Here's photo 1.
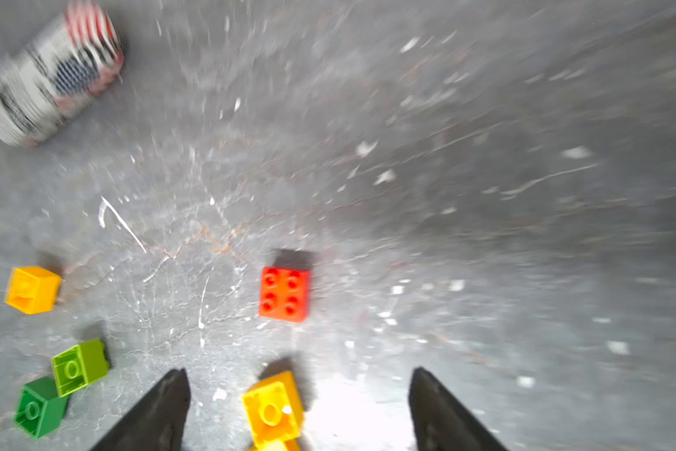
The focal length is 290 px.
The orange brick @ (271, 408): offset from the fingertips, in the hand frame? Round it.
2 centimeters to the left, then 11 centimeters down, then 6 centimeters forward
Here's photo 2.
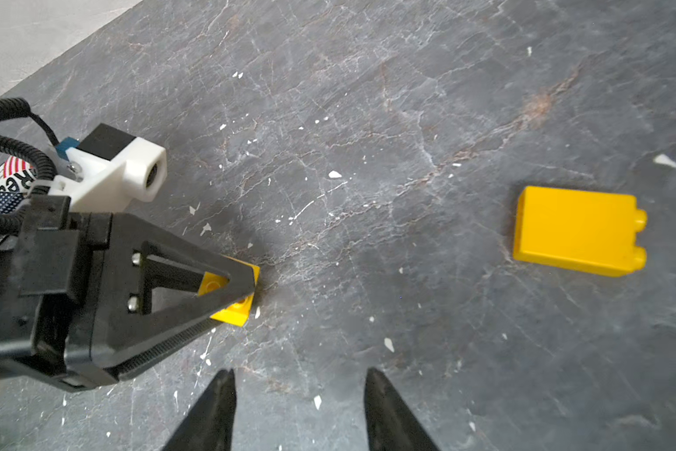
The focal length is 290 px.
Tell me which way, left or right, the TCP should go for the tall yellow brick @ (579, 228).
Right
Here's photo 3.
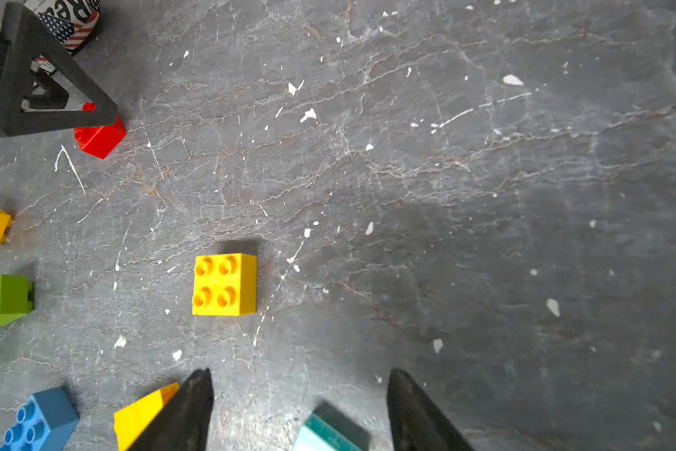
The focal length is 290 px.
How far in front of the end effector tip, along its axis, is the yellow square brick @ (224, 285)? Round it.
7 centimeters
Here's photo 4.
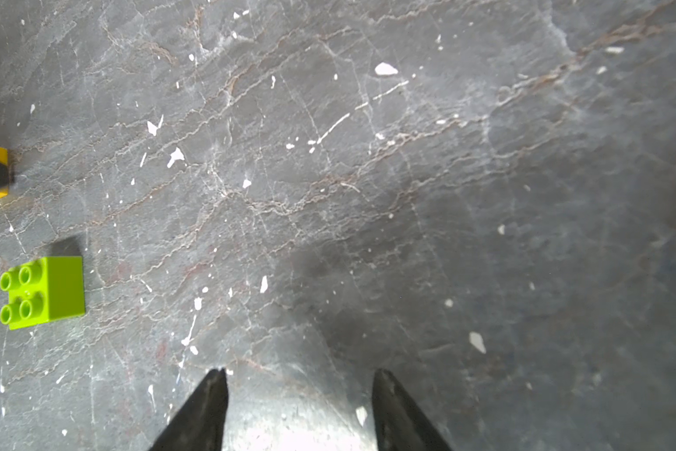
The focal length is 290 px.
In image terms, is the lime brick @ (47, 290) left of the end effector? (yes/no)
Yes
